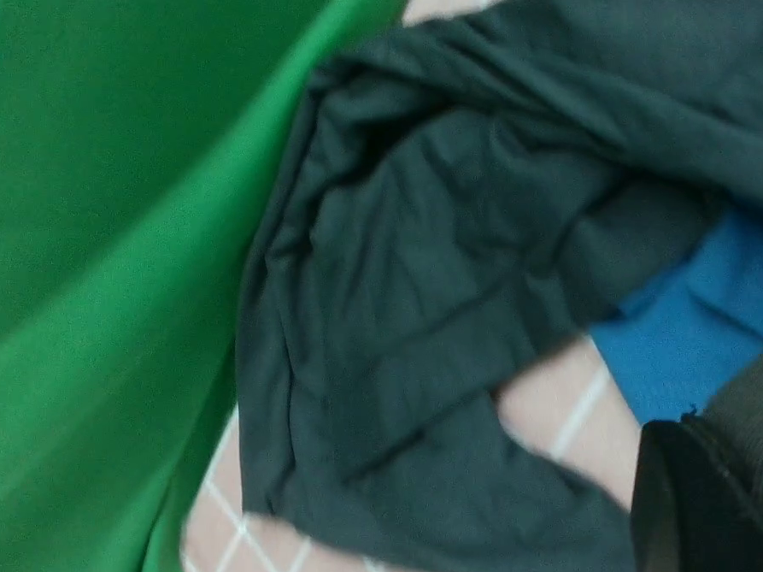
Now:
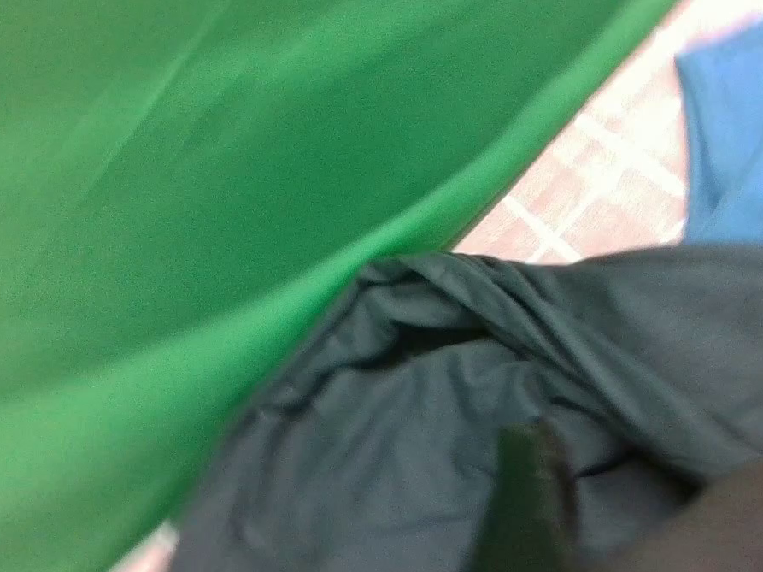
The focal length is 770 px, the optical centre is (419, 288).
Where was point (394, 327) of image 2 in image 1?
[359, 129]
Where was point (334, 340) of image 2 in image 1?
[309, 163]
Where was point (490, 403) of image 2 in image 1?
[475, 174]
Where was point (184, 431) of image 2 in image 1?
[201, 296]
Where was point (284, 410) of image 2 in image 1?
[289, 251]
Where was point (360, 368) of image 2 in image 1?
[342, 185]
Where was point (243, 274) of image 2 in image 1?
[193, 123]
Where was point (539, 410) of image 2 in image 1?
[522, 164]
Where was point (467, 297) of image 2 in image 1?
[419, 70]
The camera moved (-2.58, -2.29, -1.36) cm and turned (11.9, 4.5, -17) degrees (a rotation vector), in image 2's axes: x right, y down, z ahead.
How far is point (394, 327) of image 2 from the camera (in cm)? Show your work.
Match in image 1: (359, 129)
Lens distortion: small
Corrected for the turn = (359, 129) rotated by (-11.9, -4.5, 17) degrees = (326, 269)
Shift in x = 326 - 394 = -68 px
Pixels from centre = 326 - 419 = -93 px
Depth = (focal length × move right - pixels from centre × move ahead) / shift = (770 × (-2.58) - (-93) × (-1.36)) / (-68) = (-1986.6 - 126.48) / (-68) = -2113.08 / (-68) = 31.1 cm
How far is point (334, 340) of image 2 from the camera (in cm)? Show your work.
Match in image 1: (309, 163)
Lens distortion: small
Corrected for the turn = (309, 163) rotated by (-11.9, -4.5, 17) degrees = (267, 286)
Shift in x = 267 - 334 = -67 px
Pixels from centre = 267 - 419 = -152 px
Depth = (focal length × move right - pixels from centre × move ahead) / shift = (770 × (-2.58) - (-152) × (-1.36)) / (-67) = (-1986.6 - 206.72) / (-67) = -2193.32 / (-67) = 32.7 cm
